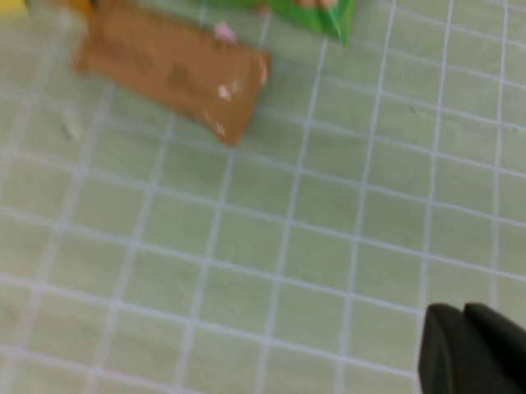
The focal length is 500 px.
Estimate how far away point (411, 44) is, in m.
0.407
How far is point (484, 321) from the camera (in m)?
0.104
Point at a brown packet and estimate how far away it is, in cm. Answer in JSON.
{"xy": [173, 66], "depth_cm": 32.2}
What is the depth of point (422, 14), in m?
0.418
